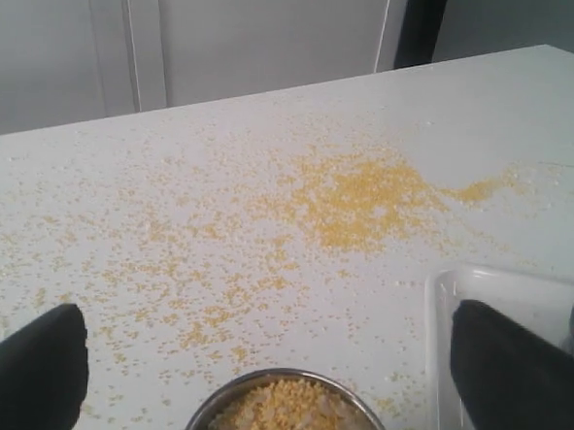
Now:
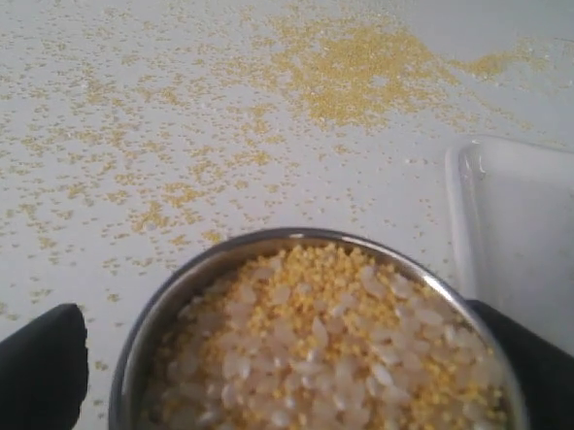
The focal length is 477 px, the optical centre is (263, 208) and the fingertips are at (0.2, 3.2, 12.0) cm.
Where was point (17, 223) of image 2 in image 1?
[99, 342]
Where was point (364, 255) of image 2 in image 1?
[322, 387]
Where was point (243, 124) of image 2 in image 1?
[266, 254]
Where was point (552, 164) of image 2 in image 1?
[516, 286]
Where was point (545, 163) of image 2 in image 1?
[511, 285]
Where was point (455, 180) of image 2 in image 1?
[431, 302]
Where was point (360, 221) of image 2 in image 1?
[355, 338]
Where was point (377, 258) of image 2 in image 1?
[330, 389]
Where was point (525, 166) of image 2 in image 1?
[494, 288]
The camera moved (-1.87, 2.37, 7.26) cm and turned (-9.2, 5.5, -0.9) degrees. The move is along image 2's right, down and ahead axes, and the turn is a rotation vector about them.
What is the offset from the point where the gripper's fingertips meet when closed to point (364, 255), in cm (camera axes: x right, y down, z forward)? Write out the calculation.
In image 1: (322, 387)
Lens distortion: small
Corrected for the turn = (322, 387) rotated by (9.2, -5.5, 0.9) degrees = (272, 303)
Disparity in x = 272 − 364 = -92 px
Pixels from centre = 272 − 263 = 9 px
Depth = (focal length × move right − pixels from centre × move ahead) ÷ disparity = (477 × (-1.87) − 9 × 7.26) ÷ (-92) = (-891.99 − 65.34) ÷ (-92) = -957.33 ÷ (-92) = 10.4 cm
Right of the camera = (x − centre x) × depth ÷ focal length = (364 − 263) × 10.4 ÷ 477 = 2.2 cm
Down from the camera = (y − centre y) × depth ÷ focal length = (255 − 208) × 10.4 ÷ 477 = 1.0 cm
Offset = (right, down, depth) − fingertips = (2.2, 1.0, 10.4) − (0.2, 3.2, 12.0) = (2.0, -2.2, -1.6) cm
Between the fingers? no
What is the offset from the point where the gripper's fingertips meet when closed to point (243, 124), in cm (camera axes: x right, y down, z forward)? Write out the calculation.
In image 1: (266, 254)
Lens distortion: small
Corrected for the turn = (266, 254) rotated by (9.2, -5.5, 0.9) degrees = (220, 177)
Disparity in y = 177 − 124 = 53 px
Pixels from centre = 177 − 208 = -31 px
Depth = (focal length × move down − pixels from centre × move ahead) ÷ disparity = (477 × 2.37 − (-31) × 7.26) ÷ 53 = (1130.49 − (-225.06)) ÷ 53 = 1355.55 ÷ 53 = 25.6 cm
Right of the camera = (x − centre x) × depth ÷ focal length = (243 − 263) × 25.6 ÷ 477 = -1.1 cm
Down from the camera = (y − centre y) × depth ÷ focal length = (124 − 208) × 25.6 ÷ 477 = -4.5 cm
Offset = (right, down, depth) − fingertips = (-1.1, -4.5, 25.6) − (0.2, 3.2, 12.0) = (-1.3, -7.7, 13.6) cm
Between the fingers? no
